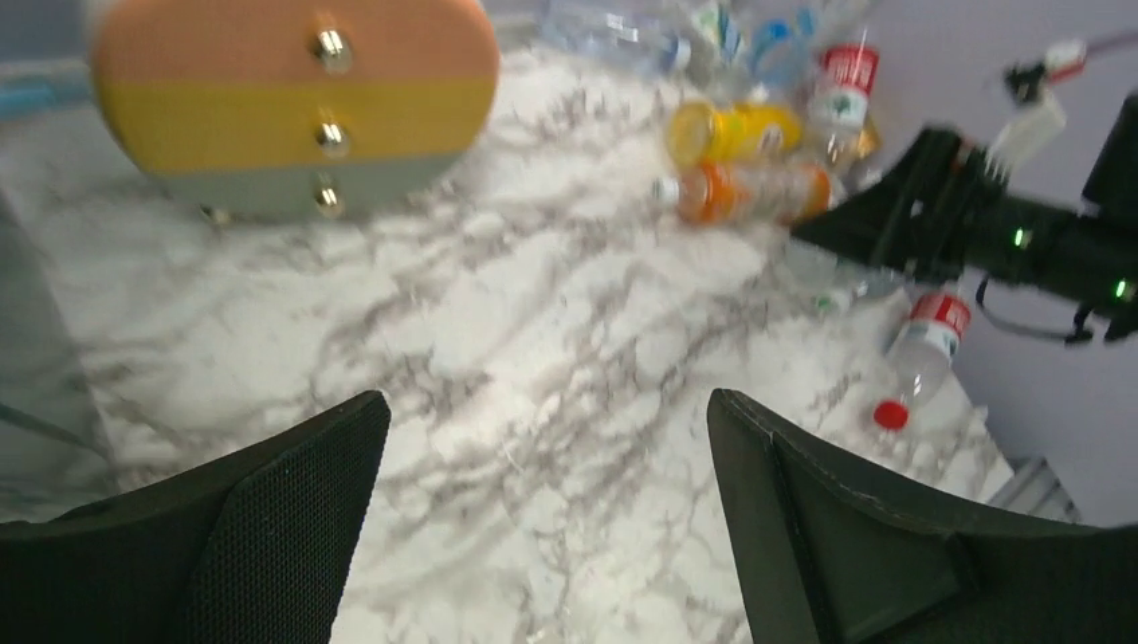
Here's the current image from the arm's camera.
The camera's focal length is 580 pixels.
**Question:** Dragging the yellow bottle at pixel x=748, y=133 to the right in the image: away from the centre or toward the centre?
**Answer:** away from the centre

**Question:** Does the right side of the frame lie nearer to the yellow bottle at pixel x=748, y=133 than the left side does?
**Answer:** yes

